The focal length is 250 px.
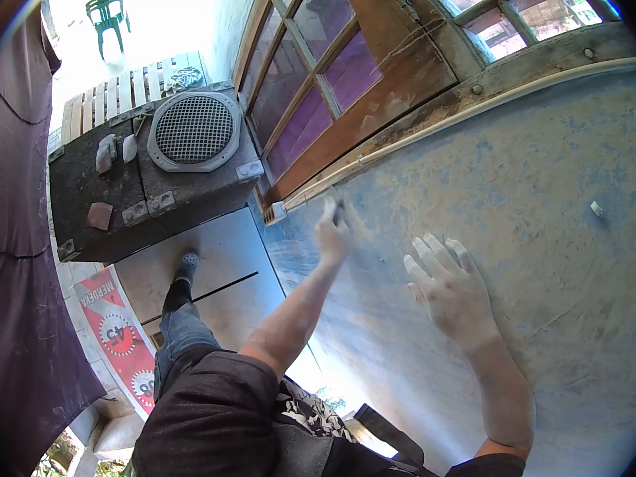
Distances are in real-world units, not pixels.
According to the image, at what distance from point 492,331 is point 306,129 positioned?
0.697 meters

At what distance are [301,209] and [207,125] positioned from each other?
17.16 inches

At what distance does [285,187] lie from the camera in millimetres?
789

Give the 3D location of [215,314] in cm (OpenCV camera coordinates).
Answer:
(-57.4, 42.0, 123.4)

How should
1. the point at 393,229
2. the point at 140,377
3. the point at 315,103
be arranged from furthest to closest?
1. the point at 140,377
2. the point at 315,103
3. the point at 393,229

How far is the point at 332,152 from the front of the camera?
503 millimetres

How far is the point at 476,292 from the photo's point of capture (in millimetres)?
265

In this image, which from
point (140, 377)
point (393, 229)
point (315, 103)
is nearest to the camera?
point (393, 229)

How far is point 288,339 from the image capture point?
0.377 metres

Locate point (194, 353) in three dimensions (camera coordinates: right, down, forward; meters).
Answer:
(-0.269, 0.246, 0.439)

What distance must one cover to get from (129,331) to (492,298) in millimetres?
1499

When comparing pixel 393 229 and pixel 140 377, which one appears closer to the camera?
pixel 393 229

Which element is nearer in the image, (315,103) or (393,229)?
(393,229)

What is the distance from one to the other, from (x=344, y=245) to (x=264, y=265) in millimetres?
956

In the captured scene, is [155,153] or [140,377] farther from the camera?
[140,377]

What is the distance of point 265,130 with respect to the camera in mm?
867

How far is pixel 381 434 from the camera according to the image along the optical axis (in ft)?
0.963

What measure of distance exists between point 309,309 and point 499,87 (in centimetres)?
43.7

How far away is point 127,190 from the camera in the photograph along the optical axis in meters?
0.606

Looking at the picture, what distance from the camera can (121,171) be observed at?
0.597 meters

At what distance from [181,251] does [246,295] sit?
0.457 metres

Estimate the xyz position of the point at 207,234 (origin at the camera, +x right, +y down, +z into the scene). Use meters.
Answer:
(-0.599, -0.022, 1.235)

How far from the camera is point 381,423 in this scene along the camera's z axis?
31.8 centimetres
